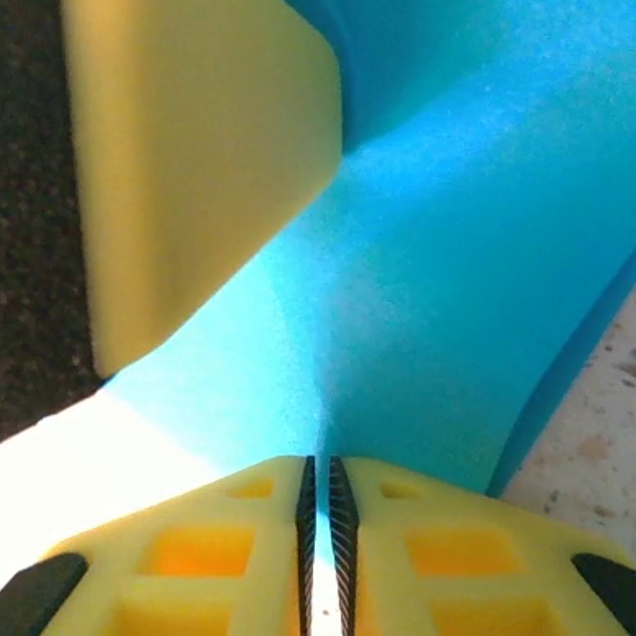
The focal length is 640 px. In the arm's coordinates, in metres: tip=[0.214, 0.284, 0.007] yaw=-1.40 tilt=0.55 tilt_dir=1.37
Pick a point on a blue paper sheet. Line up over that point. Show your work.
Blue paper sheet: at (553, 54)
Going straight down, the gripper lands at: (332, 481)
Gap right in the picture ≈ 0.027 m
Gap up in the picture ≈ 0.059 m
Picture right, in the arm's axes = (cos(yaw), sin(yaw)) = (cos(-1.40), sin(-1.40)) = (0.170, -0.985)
Picture up, in the arm's axes = (-sin(yaw), cos(yaw)) = (0.985, 0.170)
Move = gap right × picture right + gap up × picture up = 0.027 × (0.170, -0.985) + 0.059 × (0.985, 0.170) = (0.063, -0.017) m
New position = tip + move = (0.214, 0.284) + (0.063, -0.017) = (0.277, 0.267) m
Distance to move = √(0.063² + (-0.017)²) = 0.065 m
Already lined up (within 0.02 m)? 0.065 ≥ 0.02, so no
